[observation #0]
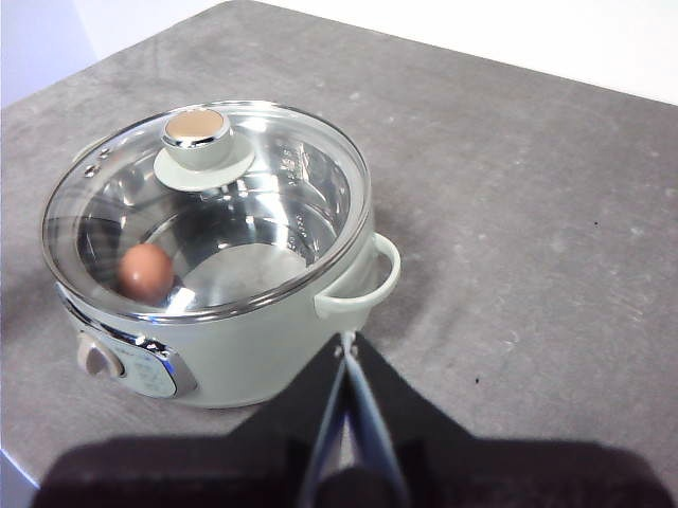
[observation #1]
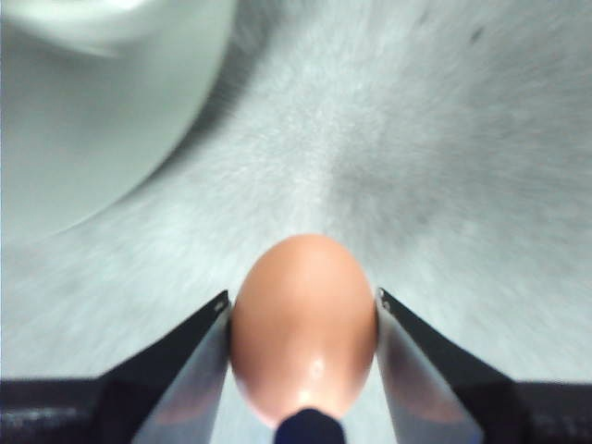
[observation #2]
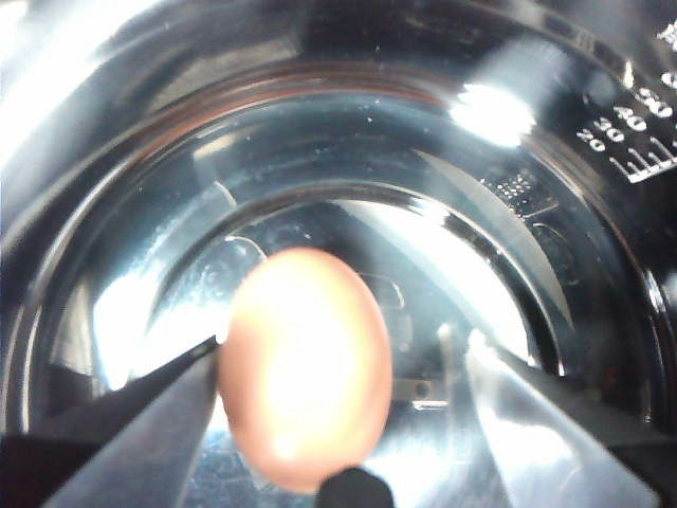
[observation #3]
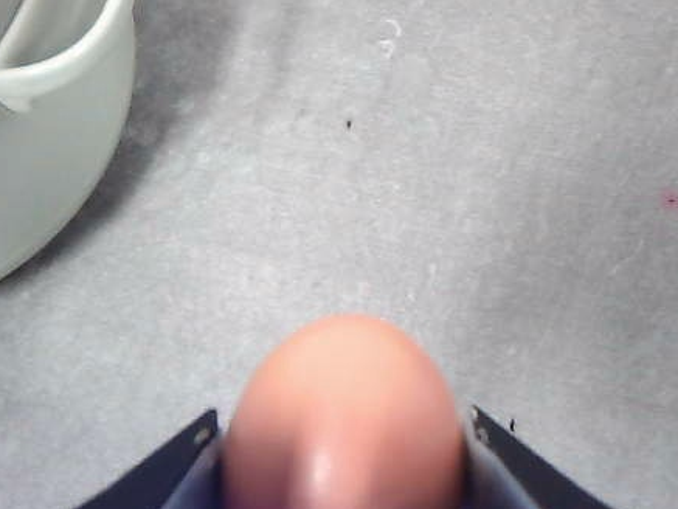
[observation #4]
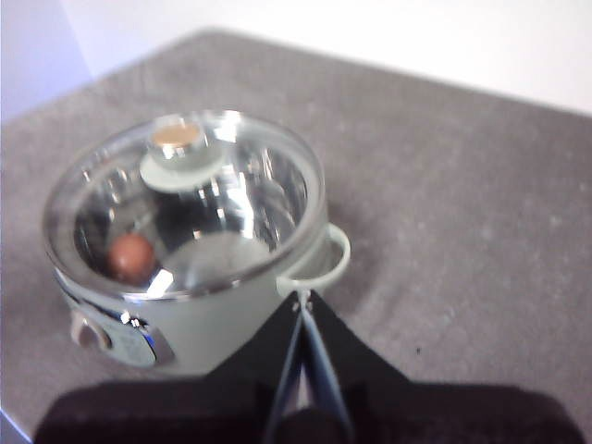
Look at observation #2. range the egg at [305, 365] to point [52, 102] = 75 millimeters
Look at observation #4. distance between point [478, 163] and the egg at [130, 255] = 467 millimeters
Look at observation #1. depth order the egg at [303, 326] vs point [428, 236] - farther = point [428, 236]
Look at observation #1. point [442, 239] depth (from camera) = 199 millimeters
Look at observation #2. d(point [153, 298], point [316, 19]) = 104 millimeters
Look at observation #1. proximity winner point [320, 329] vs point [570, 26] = point [320, 329]
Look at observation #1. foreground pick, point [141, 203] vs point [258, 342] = point [258, 342]
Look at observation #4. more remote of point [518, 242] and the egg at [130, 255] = point [518, 242]
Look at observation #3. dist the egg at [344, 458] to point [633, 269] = 266 millimeters
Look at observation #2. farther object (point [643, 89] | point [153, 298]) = point [153, 298]
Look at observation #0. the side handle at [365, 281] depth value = 350 millimeters
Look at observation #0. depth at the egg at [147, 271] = 378 millimeters
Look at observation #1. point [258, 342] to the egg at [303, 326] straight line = 13 millimeters
